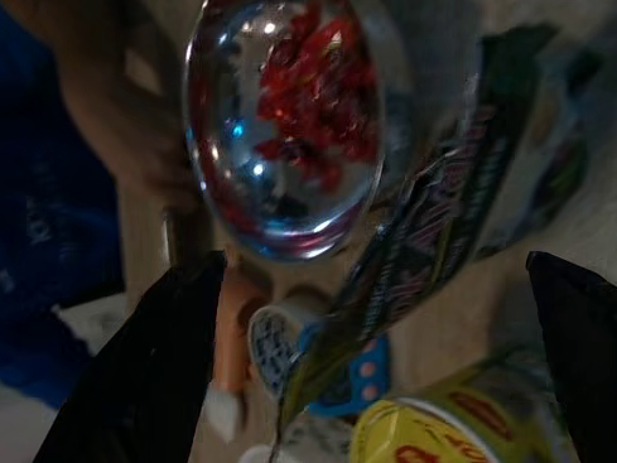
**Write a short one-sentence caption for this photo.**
A gripper hovers over a dimly lit, cluttered surface of food packaging and household items.

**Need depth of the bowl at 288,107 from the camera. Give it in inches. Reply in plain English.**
It's roughly 12.6 in from the lens.

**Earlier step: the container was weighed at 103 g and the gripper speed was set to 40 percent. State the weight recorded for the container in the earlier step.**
103 g

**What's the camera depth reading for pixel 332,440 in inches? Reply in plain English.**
14.3 in or so.

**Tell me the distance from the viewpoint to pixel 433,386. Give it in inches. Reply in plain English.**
Roughly 8.4 in from the viewpoint.

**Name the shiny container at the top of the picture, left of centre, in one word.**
Bowl

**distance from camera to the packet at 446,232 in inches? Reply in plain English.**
Its depth is about 6.2 in.

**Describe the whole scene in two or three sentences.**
A dim wrist-camera view shows a cluttered surface with a shiny bowl holding red pieces, a long green and dark packet, and a yellow can-like container. An orange object and a blue item lie among them near the bottom. Dark gripper fingers show at both sides, and a person's arm and blue clothing are visible on the left.

